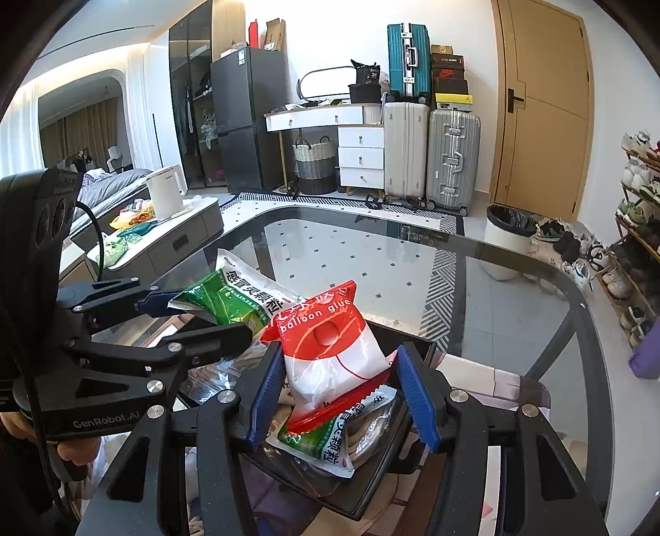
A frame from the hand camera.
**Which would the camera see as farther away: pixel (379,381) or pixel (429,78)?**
pixel (429,78)

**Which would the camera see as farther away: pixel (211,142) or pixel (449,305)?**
pixel (211,142)

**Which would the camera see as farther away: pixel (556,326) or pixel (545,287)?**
pixel (545,287)

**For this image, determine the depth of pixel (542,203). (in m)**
1.644 meters

